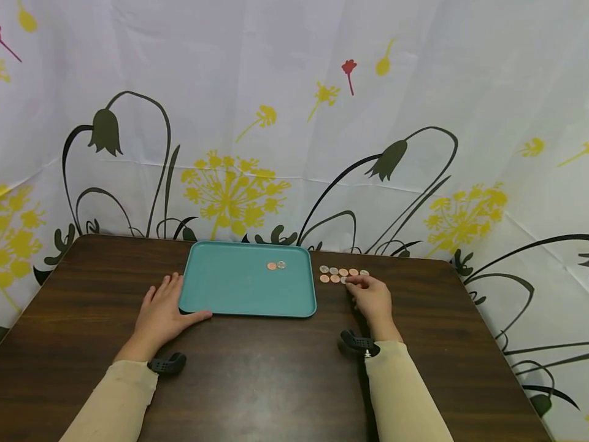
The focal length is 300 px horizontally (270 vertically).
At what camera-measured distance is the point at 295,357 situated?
1.971 feet

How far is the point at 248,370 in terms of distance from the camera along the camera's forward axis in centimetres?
56.1

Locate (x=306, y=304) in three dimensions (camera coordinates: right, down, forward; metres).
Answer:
(0.025, 0.209, 0.678)

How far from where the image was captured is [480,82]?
57.8cm

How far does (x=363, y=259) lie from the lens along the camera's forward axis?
0.859 m

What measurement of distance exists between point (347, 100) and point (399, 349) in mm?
525

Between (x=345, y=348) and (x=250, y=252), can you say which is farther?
(x=250, y=252)

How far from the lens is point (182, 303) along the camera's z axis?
2.010 ft

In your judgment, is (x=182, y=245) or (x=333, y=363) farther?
(x=182, y=245)

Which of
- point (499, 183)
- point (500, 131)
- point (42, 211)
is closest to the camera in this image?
point (42, 211)

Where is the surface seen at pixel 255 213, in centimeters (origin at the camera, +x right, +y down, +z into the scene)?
(-9.8, -2.2, 74.6)

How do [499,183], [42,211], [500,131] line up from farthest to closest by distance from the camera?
1. [499,183]
2. [500,131]
3. [42,211]

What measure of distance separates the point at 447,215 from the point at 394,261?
7.77 inches

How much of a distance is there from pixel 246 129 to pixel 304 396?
1.882 ft

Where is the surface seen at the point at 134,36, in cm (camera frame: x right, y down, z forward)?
(-26.6, -34.0, 47.8)

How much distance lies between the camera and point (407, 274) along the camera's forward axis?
0.837m

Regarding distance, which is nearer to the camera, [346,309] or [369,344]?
[369,344]

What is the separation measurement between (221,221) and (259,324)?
11.48 inches

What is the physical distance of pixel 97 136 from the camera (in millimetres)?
586

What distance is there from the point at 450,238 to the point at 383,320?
368mm

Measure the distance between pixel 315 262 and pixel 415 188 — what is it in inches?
12.64

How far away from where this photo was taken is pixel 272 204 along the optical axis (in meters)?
0.733

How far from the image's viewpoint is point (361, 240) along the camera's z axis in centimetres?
83.7
